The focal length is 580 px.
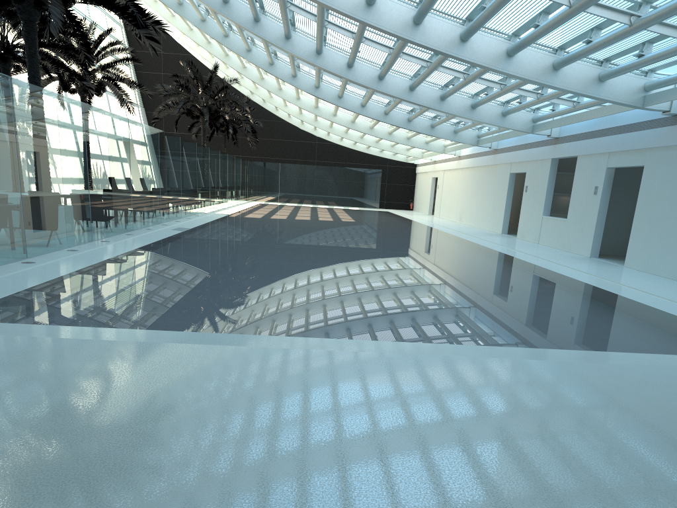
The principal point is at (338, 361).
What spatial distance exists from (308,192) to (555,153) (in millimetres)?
24764

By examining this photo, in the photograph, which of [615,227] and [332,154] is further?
[332,154]

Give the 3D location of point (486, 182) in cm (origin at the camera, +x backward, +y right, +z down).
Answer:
(-2462, 634, -765)

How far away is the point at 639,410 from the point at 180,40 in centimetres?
4176

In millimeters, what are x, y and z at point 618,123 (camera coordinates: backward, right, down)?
(-14020, 6810, -5785)

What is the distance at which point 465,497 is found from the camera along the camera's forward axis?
2.80 meters

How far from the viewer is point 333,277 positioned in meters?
9.55

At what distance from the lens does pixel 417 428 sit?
359 cm

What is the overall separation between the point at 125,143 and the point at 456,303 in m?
9.81

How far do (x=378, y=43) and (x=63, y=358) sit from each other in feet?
40.9

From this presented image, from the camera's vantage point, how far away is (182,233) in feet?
50.4

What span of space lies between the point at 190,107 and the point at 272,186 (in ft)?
38.1

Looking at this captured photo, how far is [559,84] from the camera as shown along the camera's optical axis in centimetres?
1137

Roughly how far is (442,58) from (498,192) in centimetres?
1102

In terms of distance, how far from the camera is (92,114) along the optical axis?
38.0 feet

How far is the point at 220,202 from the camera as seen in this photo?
28.3m

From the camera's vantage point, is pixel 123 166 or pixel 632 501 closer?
pixel 632 501

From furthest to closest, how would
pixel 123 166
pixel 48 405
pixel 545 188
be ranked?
1. pixel 545 188
2. pixel 123 166
3. pixel 48 405

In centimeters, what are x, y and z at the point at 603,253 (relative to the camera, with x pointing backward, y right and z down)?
(-1625, 747, -303)

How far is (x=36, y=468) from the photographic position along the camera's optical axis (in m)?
2.82

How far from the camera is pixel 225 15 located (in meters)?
16.1

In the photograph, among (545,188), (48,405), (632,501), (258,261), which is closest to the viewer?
(632,501)

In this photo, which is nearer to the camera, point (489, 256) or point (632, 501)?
point (632, 501)
